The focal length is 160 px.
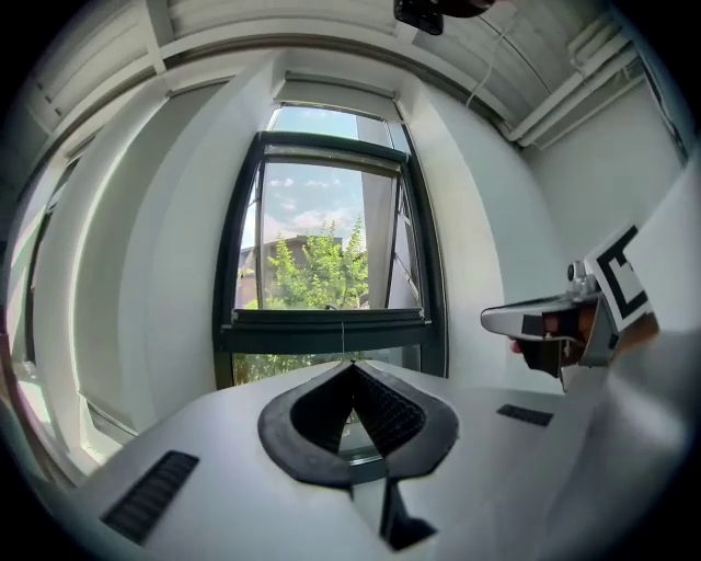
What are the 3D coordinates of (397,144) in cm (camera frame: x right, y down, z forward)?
(26.5, -79.9, 79.7)

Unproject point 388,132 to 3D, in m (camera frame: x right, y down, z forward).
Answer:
(0.244, -0.994, 0.882)

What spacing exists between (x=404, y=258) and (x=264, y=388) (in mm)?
766

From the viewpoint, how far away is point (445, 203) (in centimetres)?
56.0

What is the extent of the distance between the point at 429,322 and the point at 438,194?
513 millimetres

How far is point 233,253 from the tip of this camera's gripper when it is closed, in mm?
513

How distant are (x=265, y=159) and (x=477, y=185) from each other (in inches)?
33.40

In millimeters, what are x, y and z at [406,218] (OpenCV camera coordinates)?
(255, -285, 724)

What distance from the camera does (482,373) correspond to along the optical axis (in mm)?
387

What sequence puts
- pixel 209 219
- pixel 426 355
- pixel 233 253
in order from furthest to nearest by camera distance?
pixel 426 355
pixel 233 253
pixel 209 219

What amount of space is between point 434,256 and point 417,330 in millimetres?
286

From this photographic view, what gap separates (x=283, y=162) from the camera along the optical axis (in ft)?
2.14

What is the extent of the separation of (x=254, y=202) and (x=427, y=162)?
30.98 inches

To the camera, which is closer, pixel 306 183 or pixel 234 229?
pixel 234 229

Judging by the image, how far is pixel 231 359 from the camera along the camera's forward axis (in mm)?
453

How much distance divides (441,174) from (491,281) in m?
0.46

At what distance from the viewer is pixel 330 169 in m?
0.72

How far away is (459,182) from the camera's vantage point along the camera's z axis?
0.48 m

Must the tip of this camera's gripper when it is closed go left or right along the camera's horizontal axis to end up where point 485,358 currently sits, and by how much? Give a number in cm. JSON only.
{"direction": "right", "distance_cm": 39.0}

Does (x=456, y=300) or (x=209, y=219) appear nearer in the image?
(x=209, y=219)

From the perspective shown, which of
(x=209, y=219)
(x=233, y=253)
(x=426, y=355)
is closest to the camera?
(x=209, y=219)

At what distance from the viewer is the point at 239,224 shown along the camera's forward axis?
18.06 inches

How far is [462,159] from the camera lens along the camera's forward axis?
1.455 ft

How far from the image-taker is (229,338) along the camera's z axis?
15.93 inches

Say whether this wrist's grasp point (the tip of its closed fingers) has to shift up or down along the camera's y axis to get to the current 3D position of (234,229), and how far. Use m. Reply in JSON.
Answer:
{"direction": "up", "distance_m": 0.212}

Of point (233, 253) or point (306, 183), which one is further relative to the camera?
point (306, 183)

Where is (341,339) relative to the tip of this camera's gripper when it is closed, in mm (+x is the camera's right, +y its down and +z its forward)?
(-41, 130, 383)
